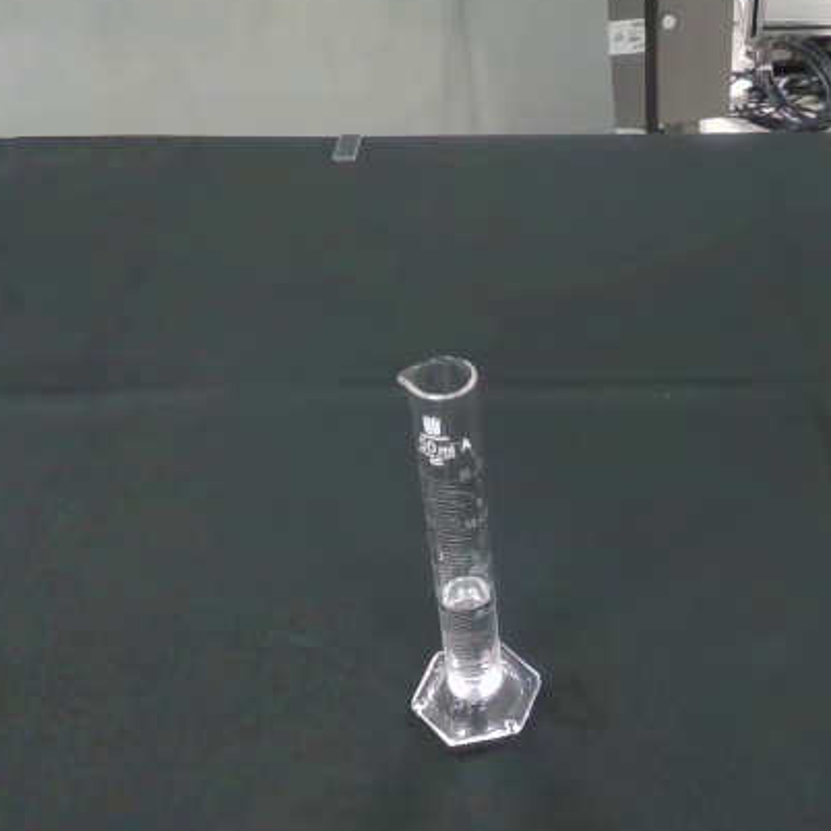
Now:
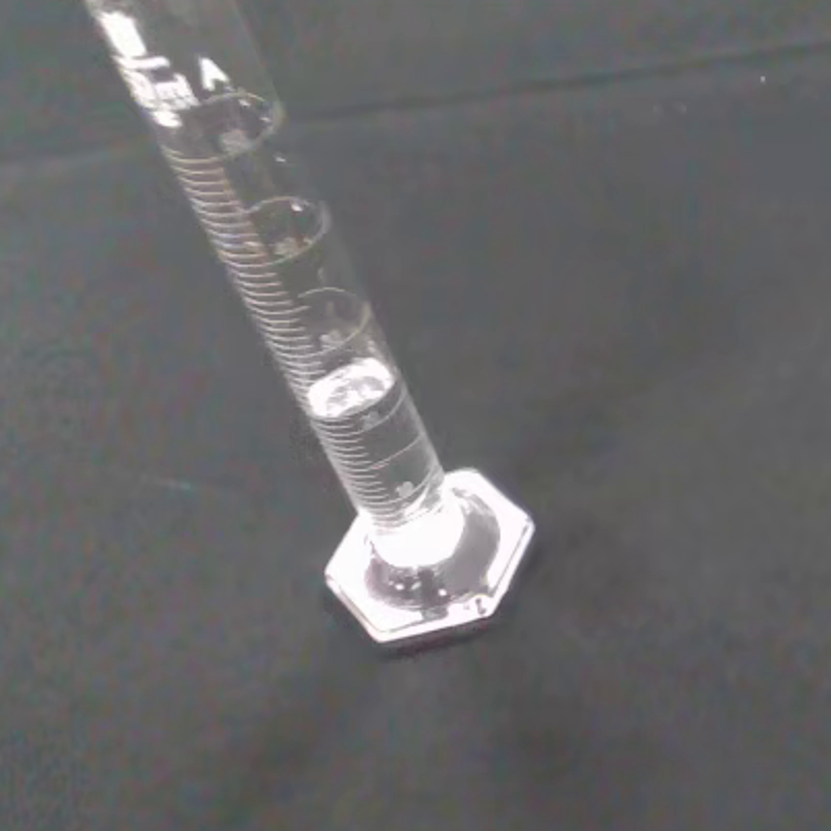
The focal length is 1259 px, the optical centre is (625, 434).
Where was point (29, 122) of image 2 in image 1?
[132, 357]
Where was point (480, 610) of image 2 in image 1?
[512, 730]
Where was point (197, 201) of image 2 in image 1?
[433, 498]
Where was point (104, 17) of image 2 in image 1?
[424, 417]
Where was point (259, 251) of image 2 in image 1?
[456, 524]
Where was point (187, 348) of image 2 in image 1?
[287, 543]
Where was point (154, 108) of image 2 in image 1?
[432, 457]
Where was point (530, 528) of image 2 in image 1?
[539, 682]
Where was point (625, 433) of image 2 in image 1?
[591, 624]
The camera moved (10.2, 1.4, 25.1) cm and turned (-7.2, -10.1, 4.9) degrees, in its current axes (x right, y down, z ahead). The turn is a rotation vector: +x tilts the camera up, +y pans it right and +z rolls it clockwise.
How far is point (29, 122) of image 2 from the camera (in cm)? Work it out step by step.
Match in image 1: (132, 357)
Lens distortion: small
Corrected for the turn = (132, 357) rotated by (7.2, 10.1, -4.9) degrees = (358, 236)
Disparity in x = 358 - 29 = 329 px
Pixels from centre = 358 - 625 = -267 px
Depth = (focal length × move right - pixels from centre × move ahead) / disparity = (1259 × 10.2 - (-267) × 25.1) / 329 = (12841.8 - (-6701.7)) / 329 = 19543.5 / 329 = 59.4 cm
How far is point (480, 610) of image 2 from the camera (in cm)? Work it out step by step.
Match in image 1: (512, 730)
Lens distortion: small
Corrected for the turn = (512, 730) rotated by (7.2, 10.1, -4.9) degrees = (753, 566)
Disparity in x = 753 - 480 = 273 px
Pixels from centre = 753 - 625 = 128 px
Depth = (focal length × move right - pixels from centre × move ahead) / disparity = (1259 × 10.2 - 128 × 25.1) / 273 = (12841.8 - 3212.8) / 273 = 9629 / 273 = 35.3 cm
